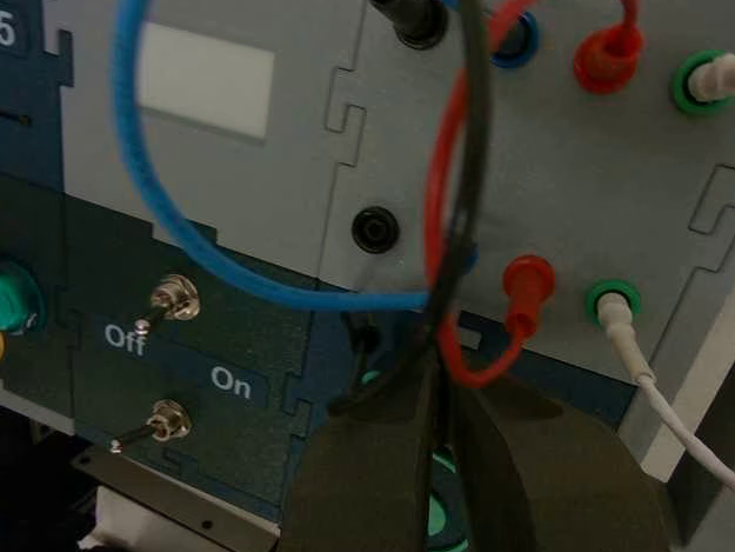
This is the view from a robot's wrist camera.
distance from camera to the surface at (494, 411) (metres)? 0.090 metres
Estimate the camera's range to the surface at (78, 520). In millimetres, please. 462 millimetres
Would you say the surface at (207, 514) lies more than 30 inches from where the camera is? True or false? false
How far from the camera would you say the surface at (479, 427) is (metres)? 0.091 metres
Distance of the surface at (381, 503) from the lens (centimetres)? 7.0 centimetres
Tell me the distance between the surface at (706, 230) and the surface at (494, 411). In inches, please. 2.9 inches
